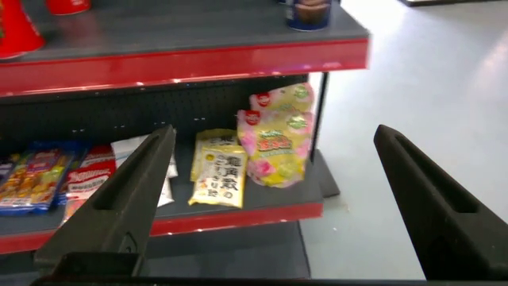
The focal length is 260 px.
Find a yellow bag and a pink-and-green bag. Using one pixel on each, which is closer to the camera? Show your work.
Yellow bag: pixel (218, 179), depth ≈ 68.7 cm
Pink-and-green bag: pixel (279, 139), depth ≈ 61.7 cm
Comparison: 61.7 < 68.7
Closer to the camera: pink-and-green bag
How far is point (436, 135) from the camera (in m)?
1.58
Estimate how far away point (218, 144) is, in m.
0.77
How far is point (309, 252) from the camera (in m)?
1.08
